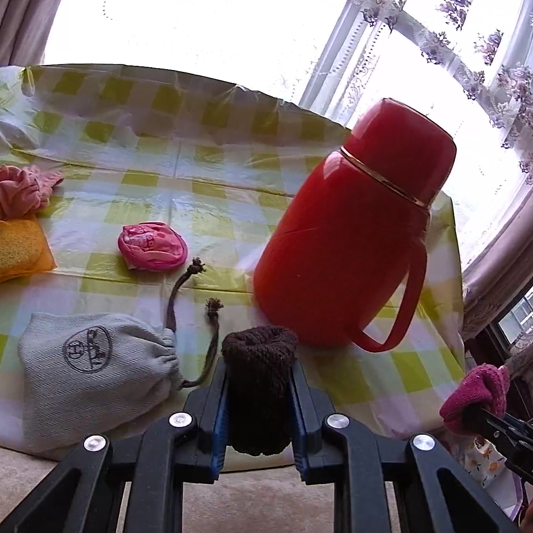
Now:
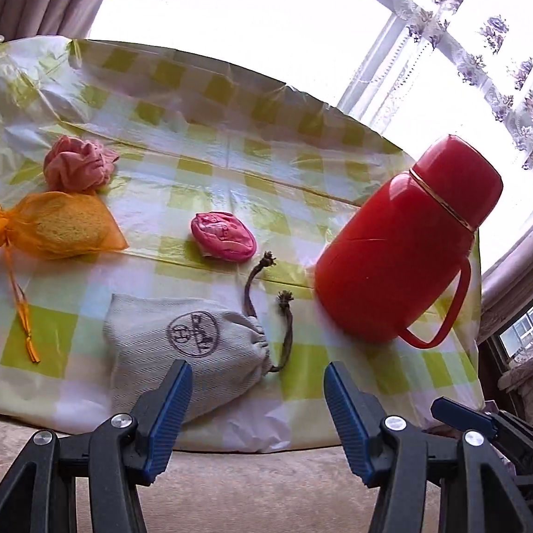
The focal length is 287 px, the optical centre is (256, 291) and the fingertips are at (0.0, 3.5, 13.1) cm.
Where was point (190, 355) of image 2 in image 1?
[82, 371]
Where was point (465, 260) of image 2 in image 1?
[418, 243]
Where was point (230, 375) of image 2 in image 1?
[123, 391]
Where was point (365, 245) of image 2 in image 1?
[300, 237]
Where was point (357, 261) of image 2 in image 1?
[292, 256]
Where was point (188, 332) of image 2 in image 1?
[82, 348]
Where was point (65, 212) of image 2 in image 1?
[3, 239]
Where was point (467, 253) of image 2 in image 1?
[421, 235]
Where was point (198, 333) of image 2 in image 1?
[92, 349]
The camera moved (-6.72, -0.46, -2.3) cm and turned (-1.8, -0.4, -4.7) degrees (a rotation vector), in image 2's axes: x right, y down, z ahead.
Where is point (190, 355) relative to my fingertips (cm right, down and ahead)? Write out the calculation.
Match in image 1: (82, 371)
Lens distortion: too large to triangulate
Depth ≈ 17.1 cm
Right of the camera ≈ -4.1 cm
Down from the camera ≈ 4.0 cm
From the fingertips = (right, down, depth) - fingertips = (-4.1, 4.0, 17.1) - (0.0, 3.5, 13.1) = (-4.1, 0.5, 4.0) cm
If I closed now, would that point be between the fingertips? no
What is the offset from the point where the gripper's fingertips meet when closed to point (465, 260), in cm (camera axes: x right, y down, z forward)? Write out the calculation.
Match in image 1: (418, 243)
Lens distortion: too large to triangulate
Depth ≈ 21.6 cm
Right of the camera ≈ 19.7 cm
Down from the camera ≈ -2.9 cm
From the fingertips = (right, down, depth) - fingertips = (19.7, -2.9, 21.6) - (0.0, 3.5, 13.1) = (19.7, -6.4, 8.5) cm
If I closed now, would that point be between the fingertips? no
